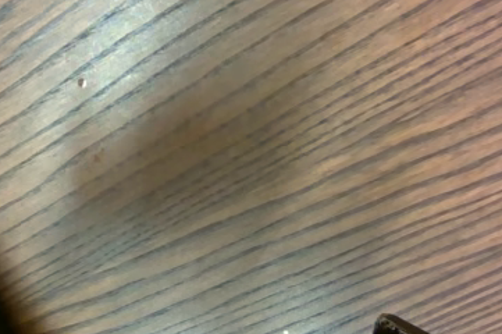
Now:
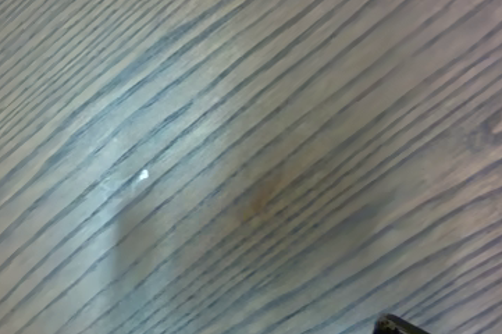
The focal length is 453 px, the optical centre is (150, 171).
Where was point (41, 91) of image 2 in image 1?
out of view
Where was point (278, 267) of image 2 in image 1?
[428, 102]
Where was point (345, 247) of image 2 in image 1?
out of view
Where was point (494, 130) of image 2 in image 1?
out of view
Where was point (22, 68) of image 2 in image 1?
out of view
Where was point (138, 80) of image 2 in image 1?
out of view
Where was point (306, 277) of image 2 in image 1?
[455, 118]
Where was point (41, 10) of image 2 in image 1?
out of view
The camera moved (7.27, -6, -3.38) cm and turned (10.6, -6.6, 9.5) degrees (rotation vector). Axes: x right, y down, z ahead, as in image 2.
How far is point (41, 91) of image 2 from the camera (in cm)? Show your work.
Same point in image 1: out of view, so can't triangulate
Depth by eye: about 22.2 cm
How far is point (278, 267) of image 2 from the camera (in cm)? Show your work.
Same point in image 1: (428, 102)
Lens distortion: small
Corrected for the turn = (428, 102) rotated by (-10.6, 6.6, -9.5) degrees = (489, 132)
Disparity in x = 489 - 278 = 211 px
Pixels from centre = 489 - 150 = 339 px
Depth = (focal length * move right - pixels from centre * move ahead) / disparity = (453 * 7.27 - 339 * (-3.38)) / 211 = (3293.31 - (-1145.82)) / 211 = 4439.13 / 211 = 21.0 cm
